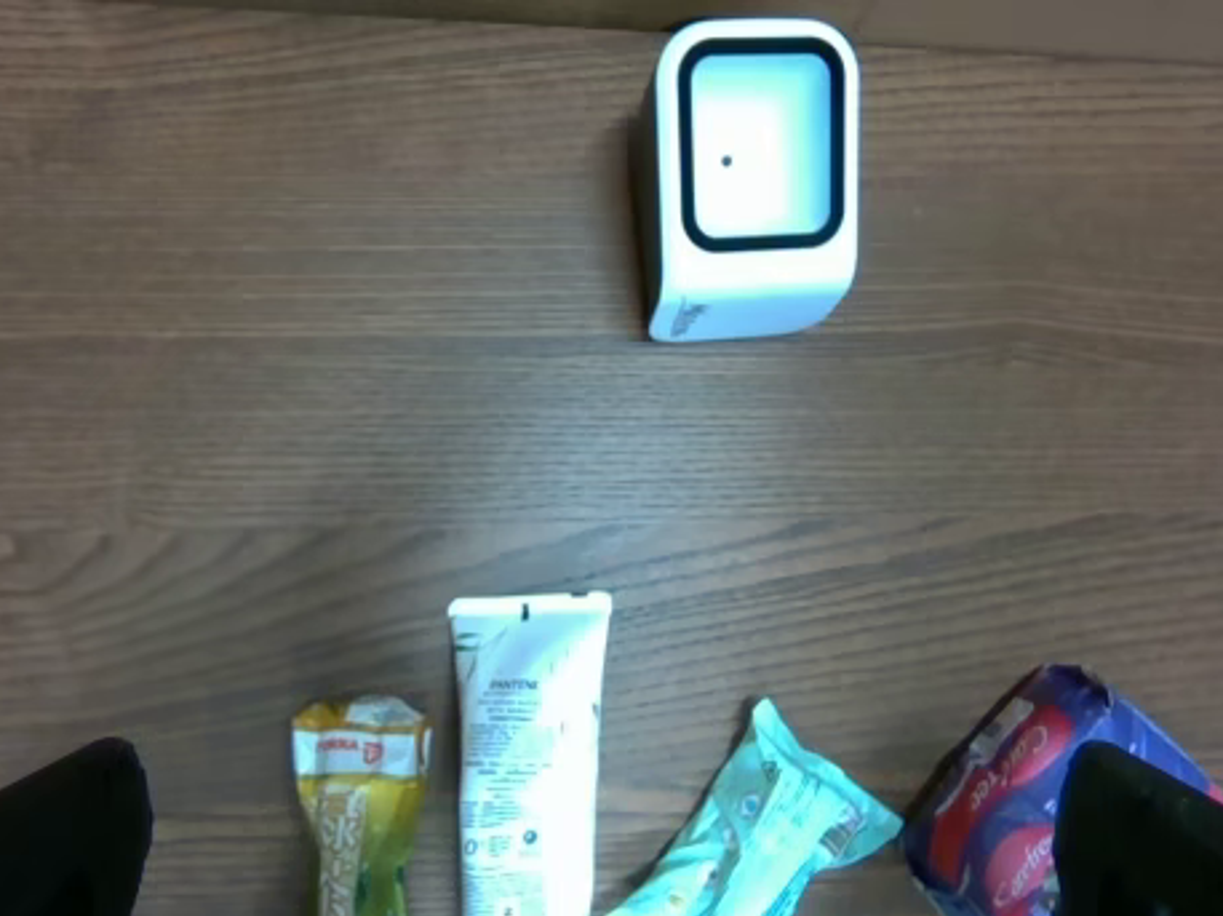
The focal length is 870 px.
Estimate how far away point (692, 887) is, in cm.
37.8
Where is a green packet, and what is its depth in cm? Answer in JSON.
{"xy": [789, 823], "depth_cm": 37.7}
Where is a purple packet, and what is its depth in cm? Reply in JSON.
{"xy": [978, 826], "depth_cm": 37.3}
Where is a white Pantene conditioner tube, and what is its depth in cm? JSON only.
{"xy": [527, 639], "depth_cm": 37.7}
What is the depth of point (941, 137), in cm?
46.7
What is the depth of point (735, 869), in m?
0.375
